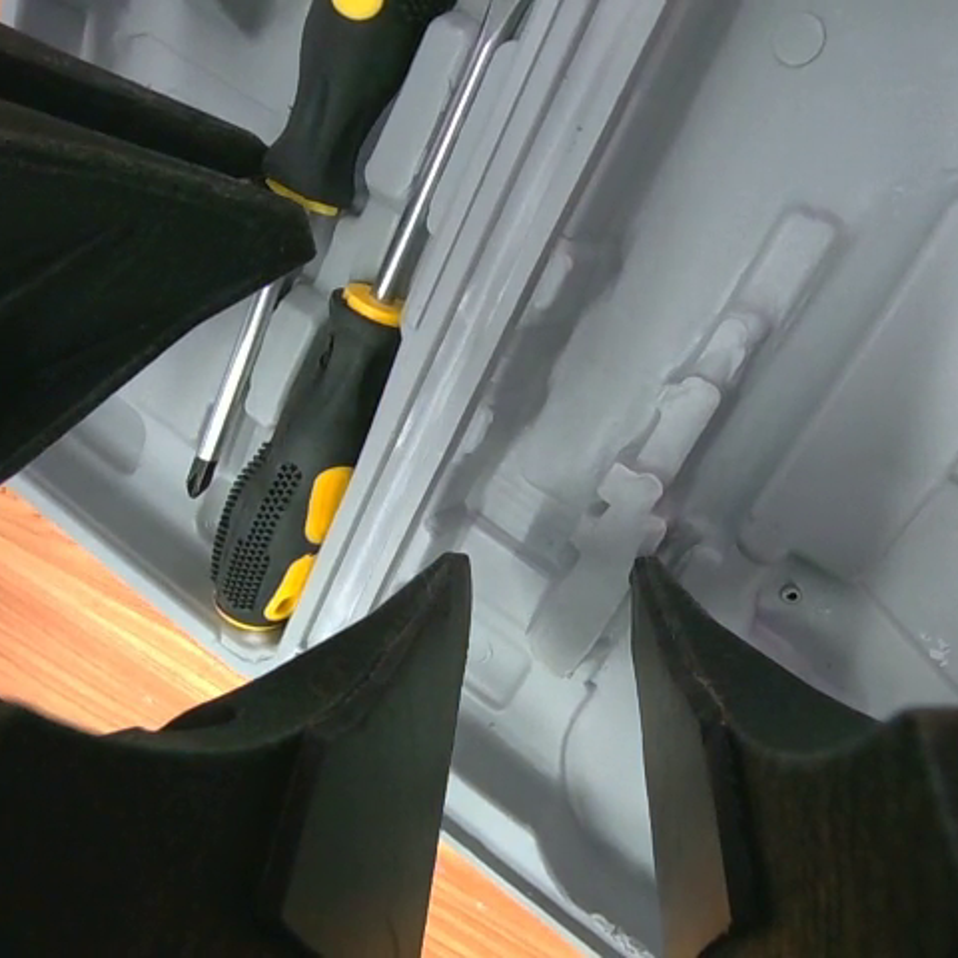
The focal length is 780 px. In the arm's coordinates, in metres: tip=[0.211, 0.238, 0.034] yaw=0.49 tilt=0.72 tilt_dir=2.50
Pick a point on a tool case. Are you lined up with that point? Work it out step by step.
Tool case: at (813, 300)
Going straight down, the gripper lands at: (557, 568)
Gap right in the image ≈ 0.044 m
Gap up in the image ≈ 0.053 m
Image right, in the arm's axes = (cos(yaw), sin(yaw)) = (cos(0.49), sin(0.49)) = (0.882, 0.471)
Image up, in the arm's axes = (-sin(yaw), cos(yaw)) = (-0.471, 0.882)
Move = gap right · image right + gap up · image up = 0.044 · (0.882, 0.471) + 0.053 · (-0.471, 0.882) = (0.014, 0.067) m
Target = tip + move = (0.211, 0.238) + (0.014, 0.067) = (0.225, 0.305) m
Distance to move = √(0.014² + 0.067²) = 0.068 m
Lined up (within 0.02 m)? 0.068 ≥ 0.02, so no
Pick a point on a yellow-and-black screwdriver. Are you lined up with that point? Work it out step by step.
Yellow-and-black screwdriver: at (284, 499)
Going straight down, the gripper lands at: (557, 568)
Gap right in the image ≈ -0.059 m
Gap up in the image ≈ 0.011 m
Image right, in the arm's axes = (cos(yaw), sin(yaw)) = (cos(0.49), sin(0.49)) = (0.882, 0.471)
Image up, in the arm's axes = (-sin(yaw), cos(yaw)) = (-0.471, 0.882)
Move = gap right · image right + gap up · image up = -0.059 · (0.882, 0.471) + 0.011 · (-0.471, 0.882) = (-0.057, -0.018) m
Target = tip + move = (0.211, 0.238) + (-0.057, -0.018) = (0.154, 0.220) m
Distance to move = √((-0.057)² + (-0.018)²) = 0.060 m
Lined up (within 0.02 m)? 0.060 ≥ 0.02, so no
